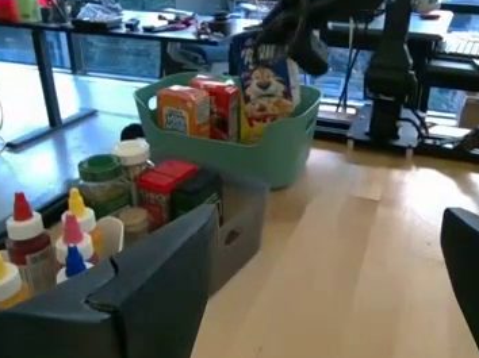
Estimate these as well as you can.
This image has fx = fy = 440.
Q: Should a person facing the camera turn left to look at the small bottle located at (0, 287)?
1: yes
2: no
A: 2: no
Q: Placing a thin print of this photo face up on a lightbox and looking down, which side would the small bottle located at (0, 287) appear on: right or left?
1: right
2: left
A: 2: left
